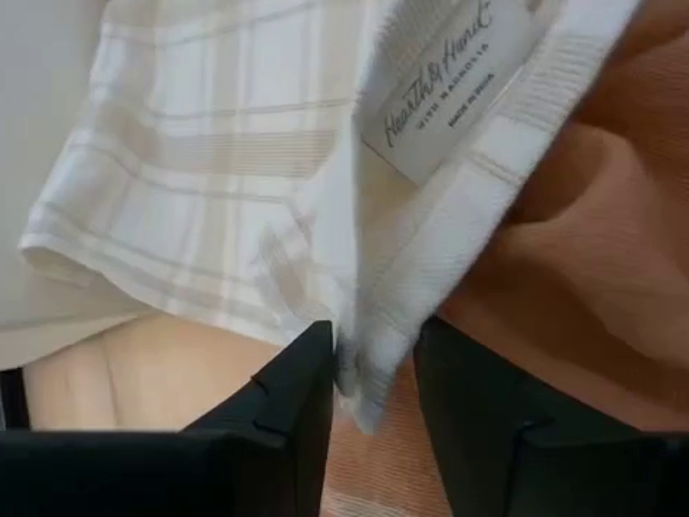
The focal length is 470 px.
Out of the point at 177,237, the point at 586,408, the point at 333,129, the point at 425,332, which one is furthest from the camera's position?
the point at 177,237

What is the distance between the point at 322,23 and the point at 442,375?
156 millimetres

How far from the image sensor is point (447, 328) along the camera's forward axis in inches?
3.78

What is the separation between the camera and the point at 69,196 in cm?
20.6

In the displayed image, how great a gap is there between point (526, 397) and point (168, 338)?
0.228 meters

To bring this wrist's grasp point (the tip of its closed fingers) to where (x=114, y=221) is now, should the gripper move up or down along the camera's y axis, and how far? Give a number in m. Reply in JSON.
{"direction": "up", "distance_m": 0.038}

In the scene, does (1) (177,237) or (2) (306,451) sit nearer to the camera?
(2) (306,451)

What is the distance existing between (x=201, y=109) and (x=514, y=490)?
8.72 inches

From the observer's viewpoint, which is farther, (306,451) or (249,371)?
(249,371)

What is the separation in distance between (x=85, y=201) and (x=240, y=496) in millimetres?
213

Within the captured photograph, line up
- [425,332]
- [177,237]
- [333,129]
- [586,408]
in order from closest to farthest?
[586,408], [425,332], [333,129], [177,237]

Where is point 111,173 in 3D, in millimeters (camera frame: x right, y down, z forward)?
(-115, -42, 224)

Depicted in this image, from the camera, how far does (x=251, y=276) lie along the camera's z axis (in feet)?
0.698

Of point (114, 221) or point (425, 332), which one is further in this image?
point (114, 221)

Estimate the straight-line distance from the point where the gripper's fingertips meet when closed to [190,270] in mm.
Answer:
153

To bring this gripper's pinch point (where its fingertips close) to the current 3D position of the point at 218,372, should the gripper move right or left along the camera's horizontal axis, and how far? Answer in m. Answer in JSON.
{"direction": "left", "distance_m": 0.070}

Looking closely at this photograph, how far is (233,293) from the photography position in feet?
0.724

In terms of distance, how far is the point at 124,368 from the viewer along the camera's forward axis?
0.286 meters

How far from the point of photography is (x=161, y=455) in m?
0.033

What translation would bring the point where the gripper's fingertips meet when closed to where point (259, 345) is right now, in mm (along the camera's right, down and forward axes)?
(-47, 20, 104)

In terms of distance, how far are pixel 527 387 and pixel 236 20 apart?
0.693ft

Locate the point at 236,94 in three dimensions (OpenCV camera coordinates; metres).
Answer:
(-0.051, -0.077, 0.218)

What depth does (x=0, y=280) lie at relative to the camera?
0.649ft

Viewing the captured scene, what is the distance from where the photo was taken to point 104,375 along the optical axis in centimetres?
30.1

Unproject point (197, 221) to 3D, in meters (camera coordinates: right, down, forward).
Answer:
(-0.075, -0.019, 0.235)

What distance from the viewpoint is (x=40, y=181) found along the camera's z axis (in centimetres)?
22.6

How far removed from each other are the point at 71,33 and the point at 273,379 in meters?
0.284
